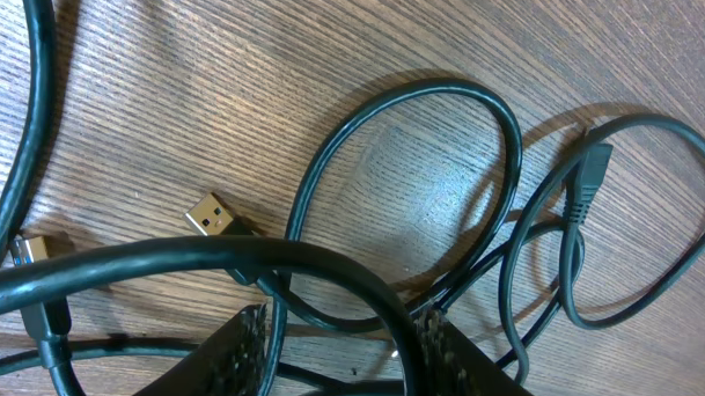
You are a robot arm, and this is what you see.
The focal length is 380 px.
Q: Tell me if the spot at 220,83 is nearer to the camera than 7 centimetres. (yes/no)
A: no
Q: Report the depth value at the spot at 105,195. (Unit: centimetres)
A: 12 centimetres
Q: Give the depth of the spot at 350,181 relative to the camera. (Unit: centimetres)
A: 14 centimetres
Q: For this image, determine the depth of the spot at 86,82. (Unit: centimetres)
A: 10 centimetres
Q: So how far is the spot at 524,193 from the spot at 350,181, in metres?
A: 0.09 metres
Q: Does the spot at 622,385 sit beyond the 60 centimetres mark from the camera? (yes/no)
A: no
